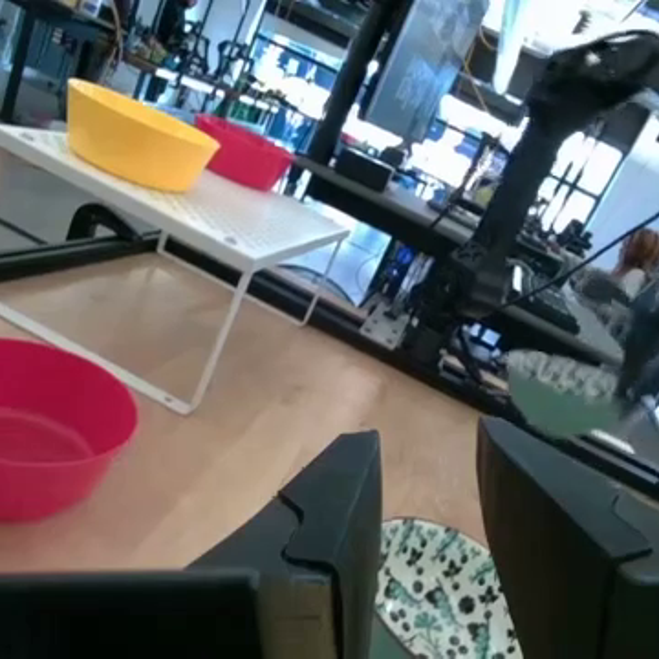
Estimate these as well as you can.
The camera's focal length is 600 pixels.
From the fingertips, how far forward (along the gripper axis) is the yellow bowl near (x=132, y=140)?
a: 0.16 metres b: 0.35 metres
b
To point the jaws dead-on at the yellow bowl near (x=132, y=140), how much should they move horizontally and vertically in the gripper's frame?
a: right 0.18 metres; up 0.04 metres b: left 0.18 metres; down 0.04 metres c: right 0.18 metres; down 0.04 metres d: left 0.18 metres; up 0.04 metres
d
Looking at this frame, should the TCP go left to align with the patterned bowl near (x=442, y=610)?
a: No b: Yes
a
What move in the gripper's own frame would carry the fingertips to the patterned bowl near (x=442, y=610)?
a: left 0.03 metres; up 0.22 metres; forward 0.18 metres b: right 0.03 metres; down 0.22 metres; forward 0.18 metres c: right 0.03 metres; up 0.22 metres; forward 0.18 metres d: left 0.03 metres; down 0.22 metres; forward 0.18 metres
b
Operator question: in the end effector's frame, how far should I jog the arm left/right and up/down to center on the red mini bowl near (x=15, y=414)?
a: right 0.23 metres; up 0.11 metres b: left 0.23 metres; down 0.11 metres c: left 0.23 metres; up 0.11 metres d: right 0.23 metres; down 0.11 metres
b
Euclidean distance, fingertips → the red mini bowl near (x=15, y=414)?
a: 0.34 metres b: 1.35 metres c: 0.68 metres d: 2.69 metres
a
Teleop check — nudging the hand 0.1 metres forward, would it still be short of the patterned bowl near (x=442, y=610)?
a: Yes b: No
a
